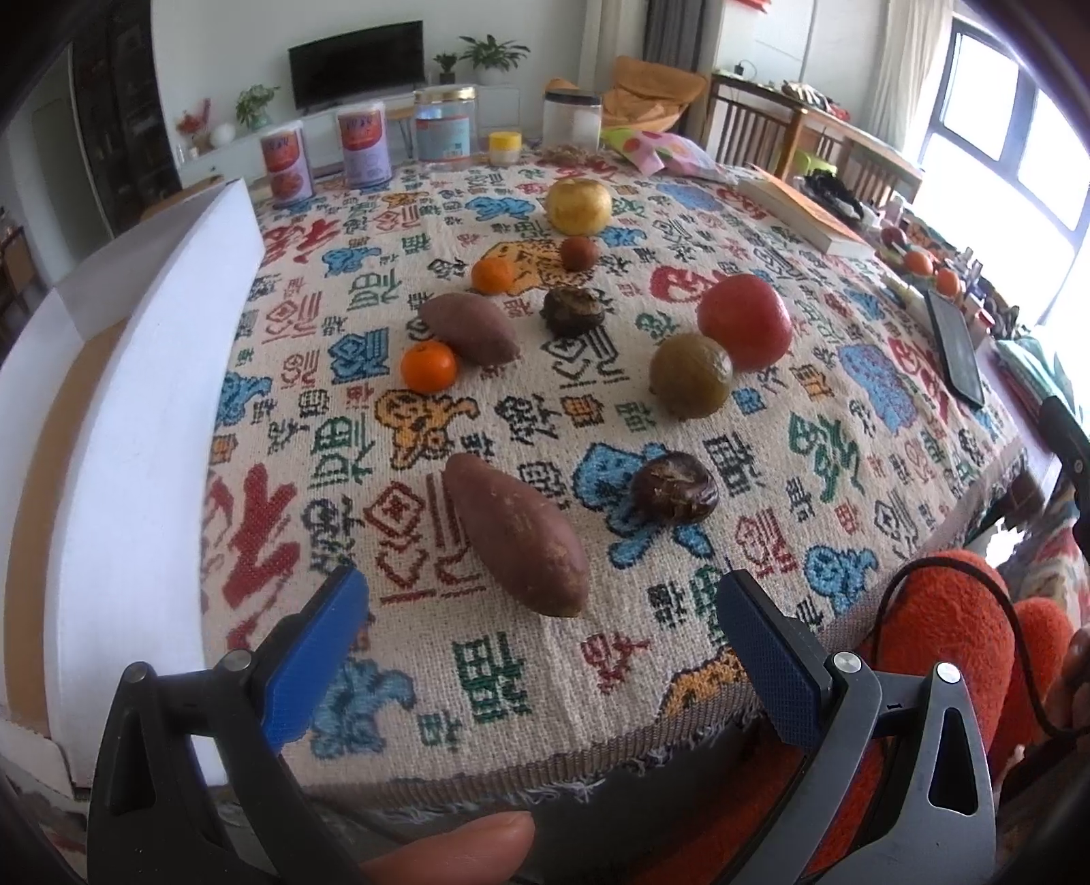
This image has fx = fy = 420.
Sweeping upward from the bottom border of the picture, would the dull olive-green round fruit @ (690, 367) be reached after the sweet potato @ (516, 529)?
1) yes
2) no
1
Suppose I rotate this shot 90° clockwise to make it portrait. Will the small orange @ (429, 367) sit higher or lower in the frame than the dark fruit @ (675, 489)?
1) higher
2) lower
1
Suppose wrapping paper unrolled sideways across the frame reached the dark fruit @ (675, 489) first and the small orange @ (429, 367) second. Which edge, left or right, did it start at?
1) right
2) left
1
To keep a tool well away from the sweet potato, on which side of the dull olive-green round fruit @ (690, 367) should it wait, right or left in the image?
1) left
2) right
2
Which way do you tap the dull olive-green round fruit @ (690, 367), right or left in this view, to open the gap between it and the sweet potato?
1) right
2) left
1
